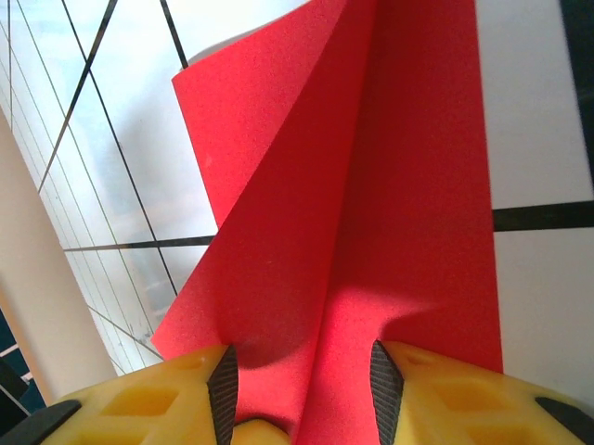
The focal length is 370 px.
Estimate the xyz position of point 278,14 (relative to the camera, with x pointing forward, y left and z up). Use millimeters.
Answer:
(81, 4, 47)

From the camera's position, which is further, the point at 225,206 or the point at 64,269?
the point at 64,269

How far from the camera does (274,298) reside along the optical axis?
0.093m

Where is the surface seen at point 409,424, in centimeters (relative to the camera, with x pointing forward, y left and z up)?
(6.3, -2.0, -3.4)

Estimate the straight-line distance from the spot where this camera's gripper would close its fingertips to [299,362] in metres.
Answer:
0.011

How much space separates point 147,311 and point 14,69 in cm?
28.3

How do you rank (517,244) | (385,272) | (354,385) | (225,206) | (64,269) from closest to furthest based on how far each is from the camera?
1. (517,244)
2. (385,272)
3. (354,385)
4. (225,206)
5. (64,269)

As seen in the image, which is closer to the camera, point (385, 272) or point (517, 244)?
point (517, 244)

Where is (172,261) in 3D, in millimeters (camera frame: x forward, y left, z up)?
(197, 67, -19)

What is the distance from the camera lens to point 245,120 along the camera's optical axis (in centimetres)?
10.0

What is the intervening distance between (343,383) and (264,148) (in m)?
0.069

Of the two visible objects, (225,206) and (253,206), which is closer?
(253,206)

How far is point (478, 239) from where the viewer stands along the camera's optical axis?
0.211 ft

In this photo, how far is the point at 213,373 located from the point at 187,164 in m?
0.090

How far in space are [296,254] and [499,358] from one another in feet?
0.154

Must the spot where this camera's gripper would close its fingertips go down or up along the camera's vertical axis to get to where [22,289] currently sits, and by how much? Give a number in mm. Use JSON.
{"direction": "down", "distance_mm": 71}

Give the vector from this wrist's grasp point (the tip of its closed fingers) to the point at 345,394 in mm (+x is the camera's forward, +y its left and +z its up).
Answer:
(12, -12, -14)

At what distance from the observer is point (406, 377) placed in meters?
0.070

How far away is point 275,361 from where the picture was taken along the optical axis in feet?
0.334

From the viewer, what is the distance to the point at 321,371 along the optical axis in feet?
0.355

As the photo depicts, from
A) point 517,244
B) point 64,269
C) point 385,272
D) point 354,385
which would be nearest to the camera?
point 517,244

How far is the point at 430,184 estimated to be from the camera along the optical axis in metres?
0.067

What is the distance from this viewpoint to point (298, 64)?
3.15 inches

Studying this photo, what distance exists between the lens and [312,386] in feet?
0.371

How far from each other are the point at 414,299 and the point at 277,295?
0.109 ft

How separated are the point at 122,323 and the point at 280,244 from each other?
0.376 meters

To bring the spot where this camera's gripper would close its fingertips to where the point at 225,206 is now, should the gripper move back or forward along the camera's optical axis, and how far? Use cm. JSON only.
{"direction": "forward", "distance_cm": 3.3}
